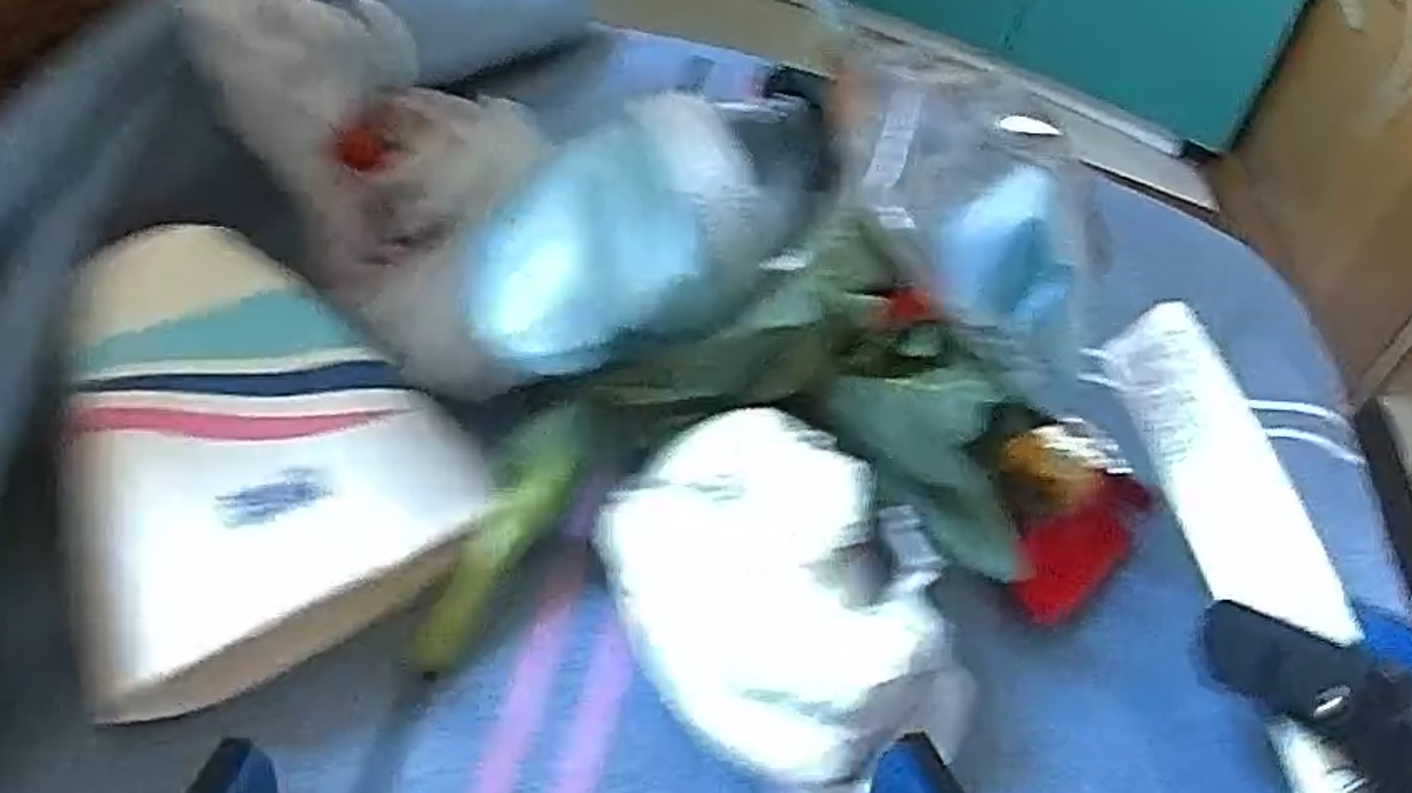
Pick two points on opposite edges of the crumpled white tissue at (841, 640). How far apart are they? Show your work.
Actual span ≈ 5.3 cm
Endpoints: (678, 722), (932, 595)
Apparent span = √((932 − 678)² + (722 − 595)²) = 284 px
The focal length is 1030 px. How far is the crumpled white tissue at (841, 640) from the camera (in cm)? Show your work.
Depth = focal length × actual span ÷ apparent span = 1030 × 5.3 ÷ 284 = 19.2 cm
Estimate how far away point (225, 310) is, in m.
0.197
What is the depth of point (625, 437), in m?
0.207
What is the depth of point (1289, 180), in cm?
117.7
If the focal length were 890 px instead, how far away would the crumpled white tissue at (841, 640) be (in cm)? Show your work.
Depth = focal length × actual span ÷ apparent span = 890 × 5.3 ÷ 284 = 16.6 cm
